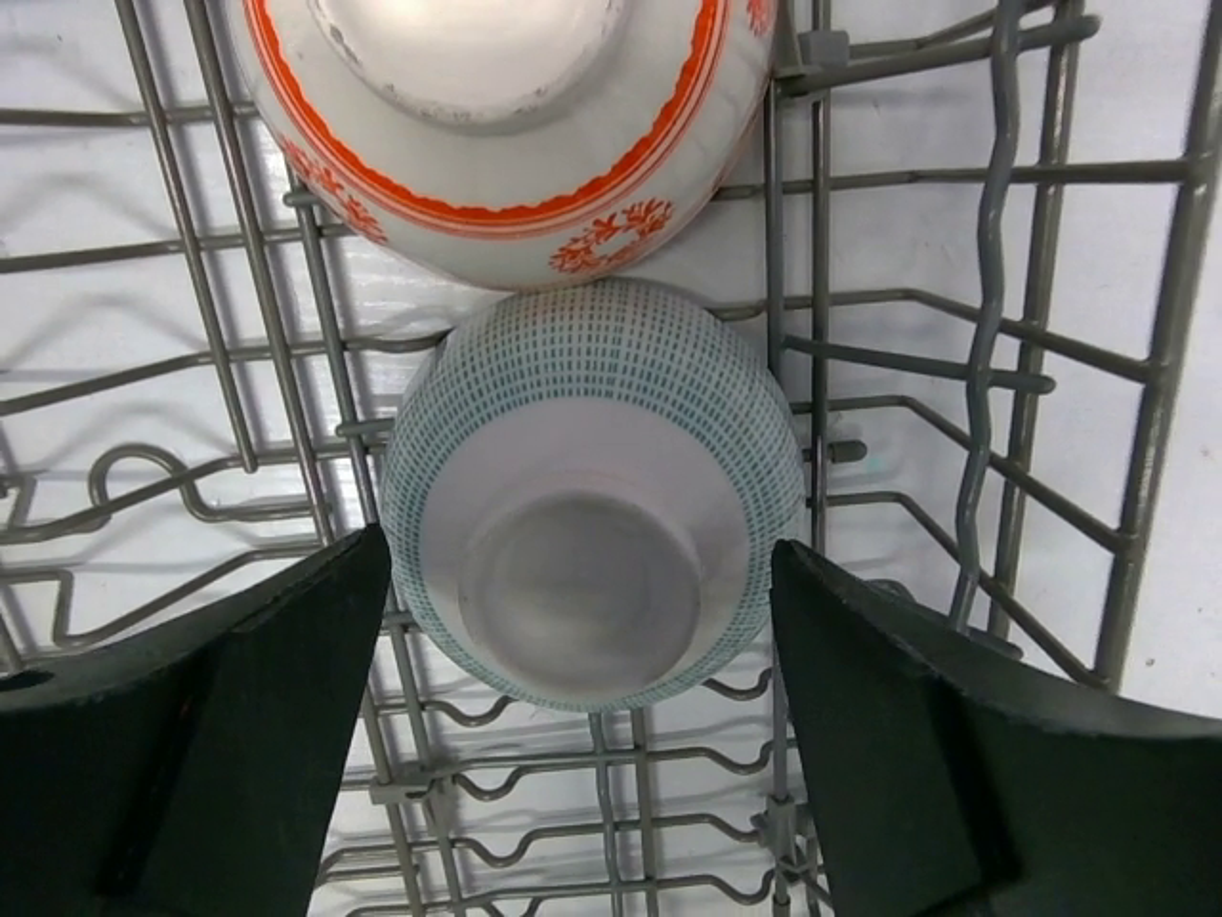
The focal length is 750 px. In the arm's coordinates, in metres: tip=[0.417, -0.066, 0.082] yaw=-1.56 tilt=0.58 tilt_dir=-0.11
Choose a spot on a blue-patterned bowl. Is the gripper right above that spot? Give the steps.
Blue-patterned bowl: at (592, 486)
Where the gripper would land: (578, 552)
Offset right in the image ≈ 0.003 m
Offset up in the image ≈ 0.014 m
Image right, in the arm's axes = (cos(yaw), sin(yaw)) = (cos(-1.56), sin(-1.56)) = (0.011, -1.000)
Image up, in the arm's axes = (-sin(yaw), cos(yaw)) = (1.000, 0.011)
Move = offset right × image right + offset up × image up = 0.003 × (0.011, -1.000) + 0.014 × (1.000, 0.011) = (0.014, -0.003) m
Goal = tip + move = (0.417, -0.066) + (0.014, -0.003) = (0.431, -0.069) m
Distance to move = √(0.014² + (-0.003)²) = 0.014 m
Lined up (within 0.02 m)? 0.014 < 0.02, so yes
